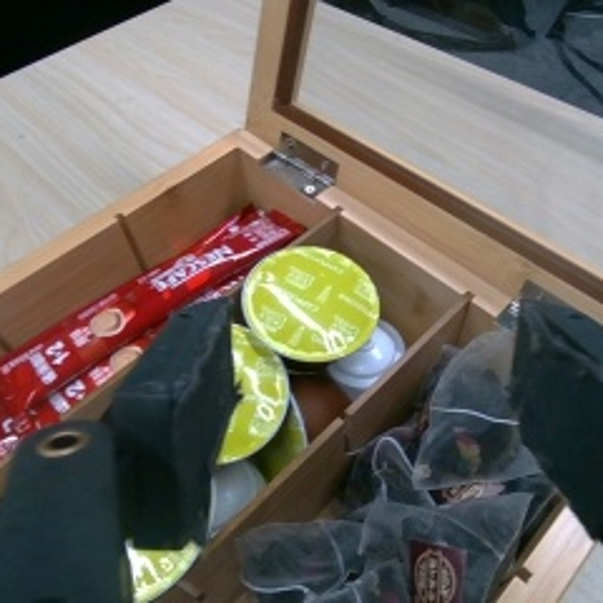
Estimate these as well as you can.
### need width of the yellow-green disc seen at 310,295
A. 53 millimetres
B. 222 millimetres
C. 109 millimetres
A. 53 millimetres

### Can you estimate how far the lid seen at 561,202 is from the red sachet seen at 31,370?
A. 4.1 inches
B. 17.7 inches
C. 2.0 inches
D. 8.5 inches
D. 8.5 inches

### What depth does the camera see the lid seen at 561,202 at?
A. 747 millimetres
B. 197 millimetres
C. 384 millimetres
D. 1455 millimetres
B. 197 millimetres

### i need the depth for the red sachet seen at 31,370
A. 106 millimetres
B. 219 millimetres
B. 219 millimetres

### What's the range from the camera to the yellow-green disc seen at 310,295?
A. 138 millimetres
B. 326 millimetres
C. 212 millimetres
C. 212 millimetres

